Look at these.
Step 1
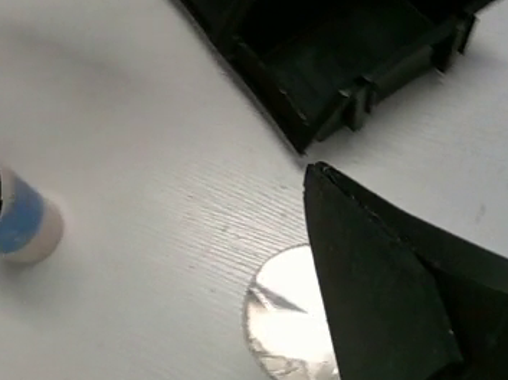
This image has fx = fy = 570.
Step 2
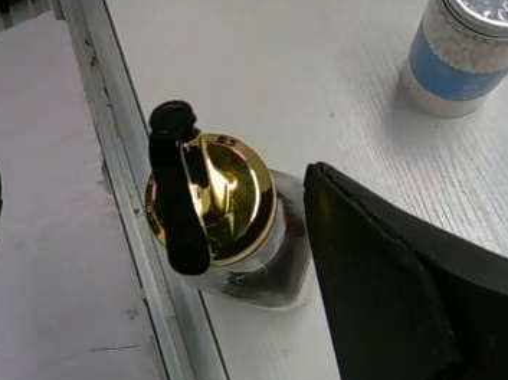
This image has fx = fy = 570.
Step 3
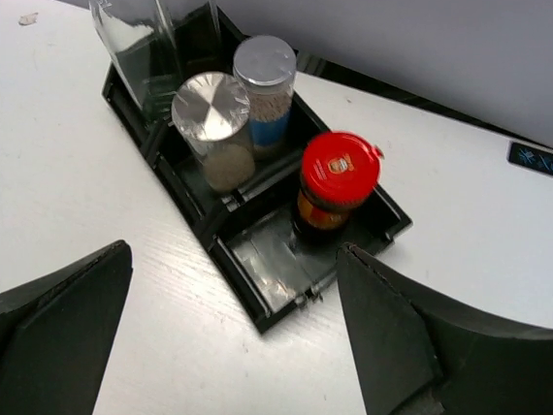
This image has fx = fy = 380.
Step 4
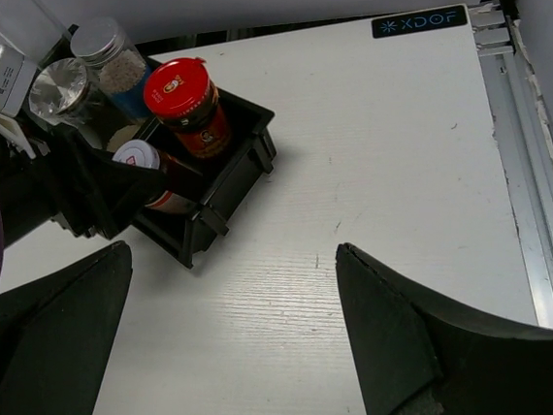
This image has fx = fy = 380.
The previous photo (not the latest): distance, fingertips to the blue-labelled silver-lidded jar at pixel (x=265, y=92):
235 millimetres
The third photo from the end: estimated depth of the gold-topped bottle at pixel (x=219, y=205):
142 millimetres
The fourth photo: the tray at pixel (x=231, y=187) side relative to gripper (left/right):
left
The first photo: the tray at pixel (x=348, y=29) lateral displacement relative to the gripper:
right: 157 millimetres
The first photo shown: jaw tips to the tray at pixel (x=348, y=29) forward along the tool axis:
288 millimetres
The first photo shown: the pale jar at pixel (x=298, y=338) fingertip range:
153 millimetres
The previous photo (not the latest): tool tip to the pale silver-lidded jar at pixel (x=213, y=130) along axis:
170 millimetres
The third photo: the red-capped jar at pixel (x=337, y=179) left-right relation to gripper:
right
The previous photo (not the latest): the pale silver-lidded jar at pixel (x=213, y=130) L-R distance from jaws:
left: 25 millimetres
